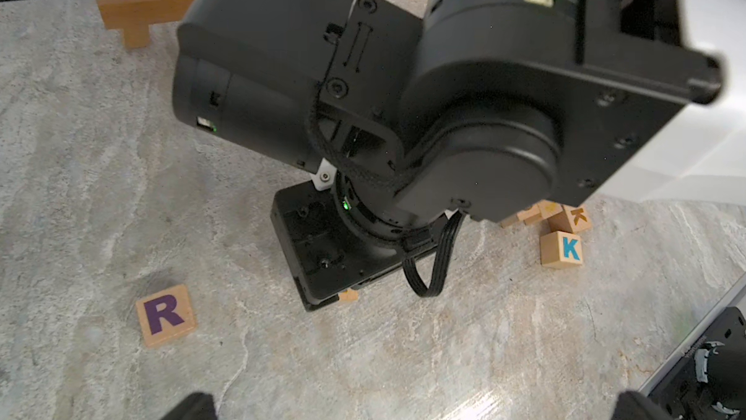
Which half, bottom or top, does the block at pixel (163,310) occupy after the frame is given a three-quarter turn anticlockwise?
top
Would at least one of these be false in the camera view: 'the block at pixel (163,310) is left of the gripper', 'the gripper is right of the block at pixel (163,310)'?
no
